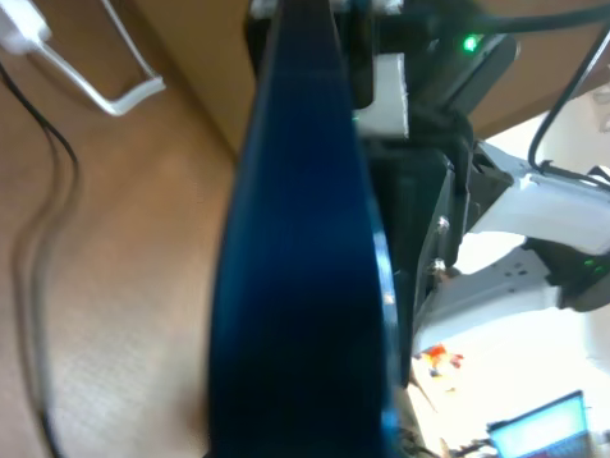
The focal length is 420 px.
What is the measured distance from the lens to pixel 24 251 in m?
0.301

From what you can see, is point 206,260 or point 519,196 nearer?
point 519,196

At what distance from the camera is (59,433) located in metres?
0.261

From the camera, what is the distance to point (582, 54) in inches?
32.55

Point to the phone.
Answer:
(298, 255)

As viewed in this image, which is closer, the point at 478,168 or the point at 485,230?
the point at 478,168

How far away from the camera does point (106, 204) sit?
41.3 cm

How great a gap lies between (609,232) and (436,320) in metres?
0.176

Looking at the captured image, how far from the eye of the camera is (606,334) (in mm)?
3217

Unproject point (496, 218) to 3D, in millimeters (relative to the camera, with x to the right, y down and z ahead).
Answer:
(140, -8, 300)

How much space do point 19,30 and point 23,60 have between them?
0.029 metres

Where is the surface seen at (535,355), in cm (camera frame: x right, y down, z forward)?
(188.8, 103.2, 335.3)

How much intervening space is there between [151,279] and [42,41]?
0.280 metres

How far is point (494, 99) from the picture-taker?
0.867 metres

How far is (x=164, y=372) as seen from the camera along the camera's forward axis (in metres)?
0.376

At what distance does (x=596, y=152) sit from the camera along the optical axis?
8.773 ft

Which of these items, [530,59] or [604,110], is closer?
[530,59]

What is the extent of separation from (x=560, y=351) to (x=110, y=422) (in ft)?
12.594
